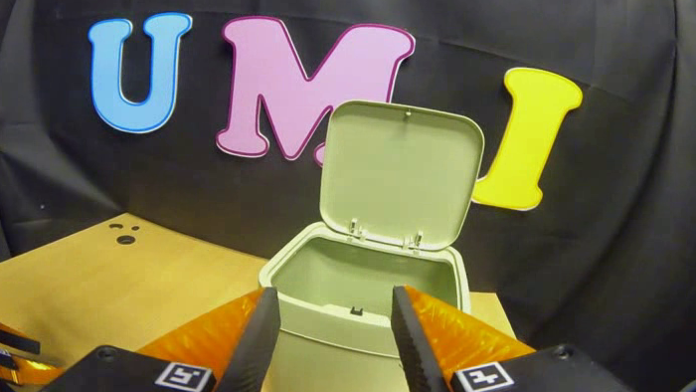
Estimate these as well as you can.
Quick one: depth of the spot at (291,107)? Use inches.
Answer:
About 20.8 in.
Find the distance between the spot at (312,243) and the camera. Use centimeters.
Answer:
41.8 cm or so.
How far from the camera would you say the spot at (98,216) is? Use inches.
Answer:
Roughly 28.2 in from the viewpoint.
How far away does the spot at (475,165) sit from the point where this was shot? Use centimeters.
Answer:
It's 35.7 cm away.
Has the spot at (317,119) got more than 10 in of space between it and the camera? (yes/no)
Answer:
Yes.
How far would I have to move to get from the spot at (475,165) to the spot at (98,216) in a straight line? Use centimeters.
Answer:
About 94.9 cm.
